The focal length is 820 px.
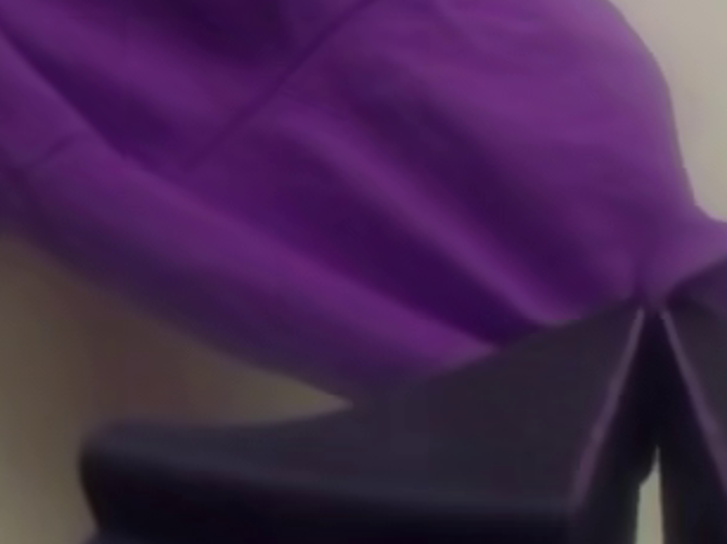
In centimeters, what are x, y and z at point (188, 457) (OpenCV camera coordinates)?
(-1.1, 1.1, 4.7)

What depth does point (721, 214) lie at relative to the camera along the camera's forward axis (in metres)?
0.237

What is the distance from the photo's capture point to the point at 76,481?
24.2 centimetres

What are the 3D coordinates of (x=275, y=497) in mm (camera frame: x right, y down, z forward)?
(-5, 12, 43)

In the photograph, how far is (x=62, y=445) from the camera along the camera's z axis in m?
0.244

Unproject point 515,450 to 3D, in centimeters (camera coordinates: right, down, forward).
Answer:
(0.9, 1.2, 5.2)

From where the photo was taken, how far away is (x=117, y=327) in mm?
248

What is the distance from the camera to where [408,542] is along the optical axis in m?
0.042

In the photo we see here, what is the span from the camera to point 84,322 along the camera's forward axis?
25.0cm

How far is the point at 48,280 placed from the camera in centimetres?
25.3

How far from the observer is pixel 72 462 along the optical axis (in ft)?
0.796

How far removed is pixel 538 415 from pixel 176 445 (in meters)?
0.027

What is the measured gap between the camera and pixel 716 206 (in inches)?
9.35
